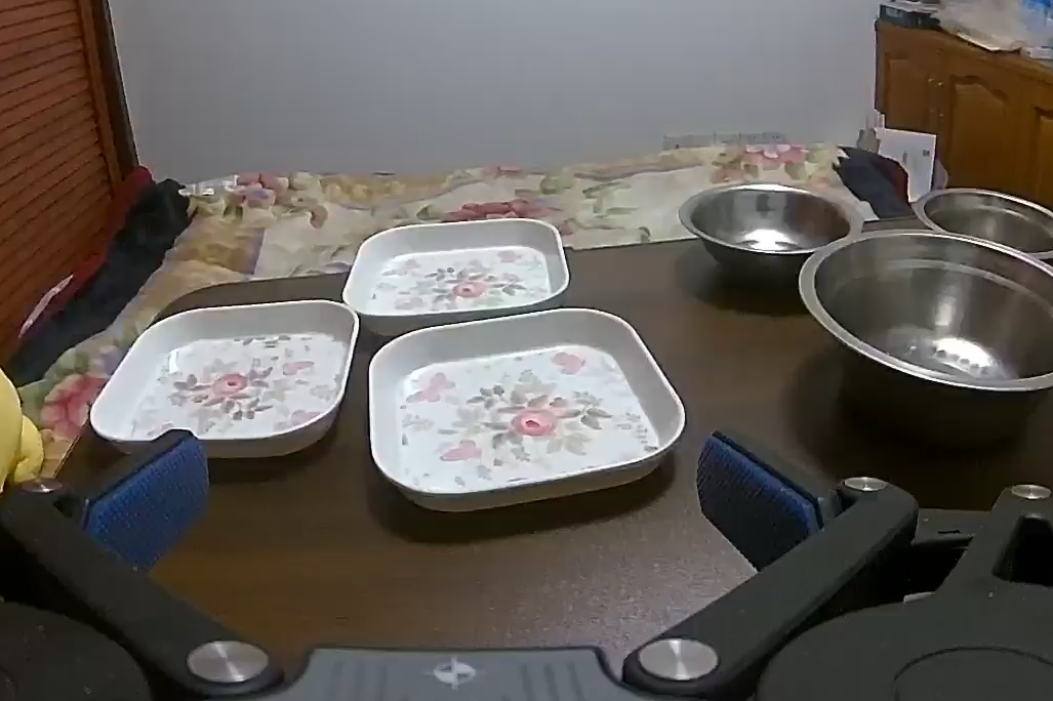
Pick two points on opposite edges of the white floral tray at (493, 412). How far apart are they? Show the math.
True size ≈ 14.6 cm
Edge pixels: (371, 431), (671, 385)
Size in pixels = sqrt((671 - 371)^2 + (431 - 385)^2) = 304 px
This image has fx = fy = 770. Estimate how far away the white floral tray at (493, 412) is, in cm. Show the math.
Depth = focal length * true size / size in pixels = 770 * 14.6 / 304 = 37.0 cm
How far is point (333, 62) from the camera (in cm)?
215.1
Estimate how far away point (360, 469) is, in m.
0.35
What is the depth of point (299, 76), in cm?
216.7
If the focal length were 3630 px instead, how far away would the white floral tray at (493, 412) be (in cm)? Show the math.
Depth = focal length * true size / size in pixels = 3630 * 14.6 / 304 = 174.3 cm
